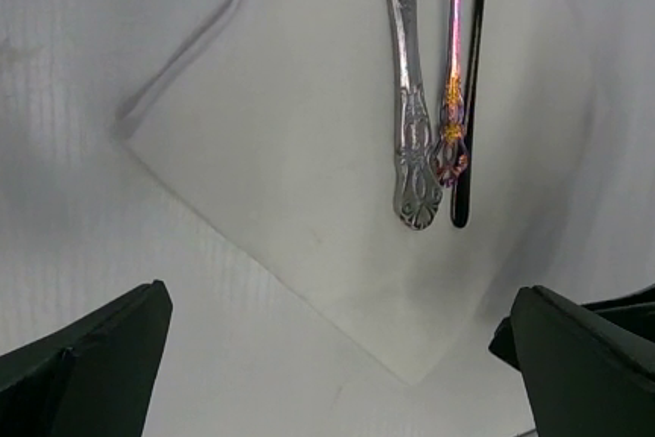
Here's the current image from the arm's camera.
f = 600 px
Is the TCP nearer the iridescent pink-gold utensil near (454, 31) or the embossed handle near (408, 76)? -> embossed handle
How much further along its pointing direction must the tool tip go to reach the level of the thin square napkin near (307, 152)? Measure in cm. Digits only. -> 10
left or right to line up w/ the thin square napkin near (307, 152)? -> left
